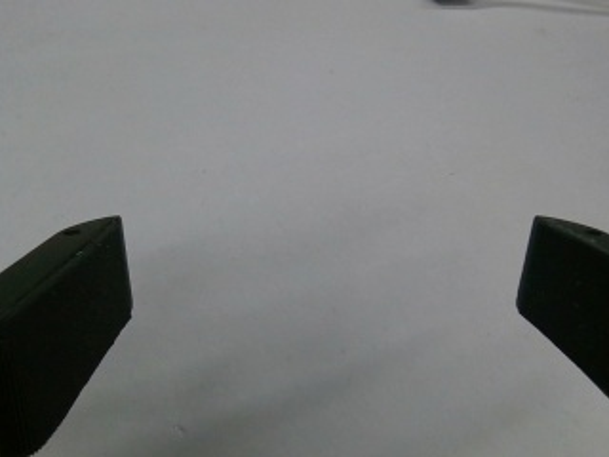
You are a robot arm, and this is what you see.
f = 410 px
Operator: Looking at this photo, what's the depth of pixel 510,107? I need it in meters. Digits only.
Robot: 0.218
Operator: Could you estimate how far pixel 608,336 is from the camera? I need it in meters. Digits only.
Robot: 0.074
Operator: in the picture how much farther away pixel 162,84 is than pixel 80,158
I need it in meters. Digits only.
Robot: 0.026
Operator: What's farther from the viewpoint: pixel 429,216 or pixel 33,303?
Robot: pixel 429,216
